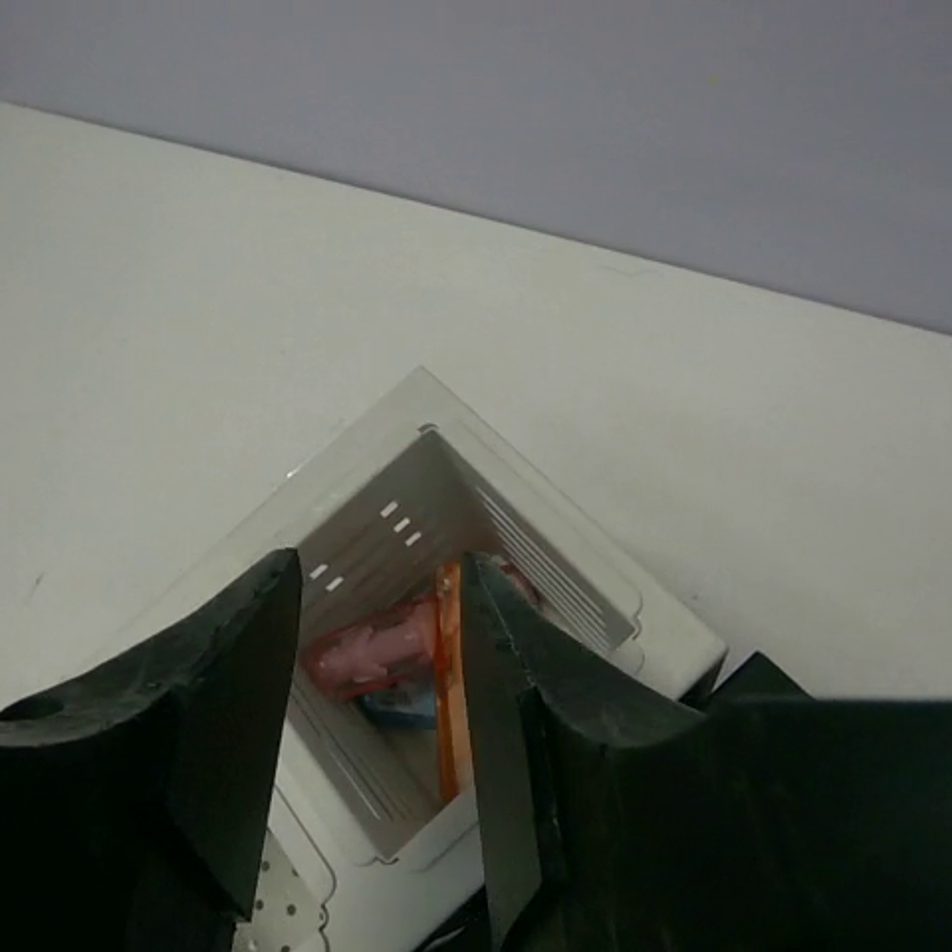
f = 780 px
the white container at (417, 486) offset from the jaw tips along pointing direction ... 0.054 m
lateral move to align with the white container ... right: 0.009 m
